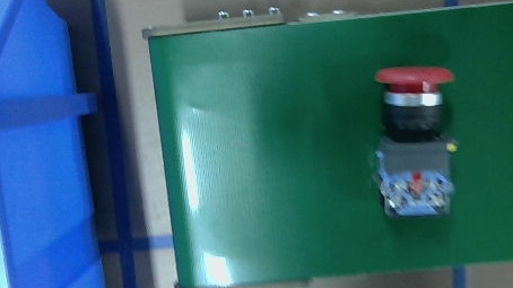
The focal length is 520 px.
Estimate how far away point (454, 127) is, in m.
0.299
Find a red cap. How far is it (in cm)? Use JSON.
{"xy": [402, 79], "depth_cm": 28.6}
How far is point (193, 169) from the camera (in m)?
0.302
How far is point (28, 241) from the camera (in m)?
0.276
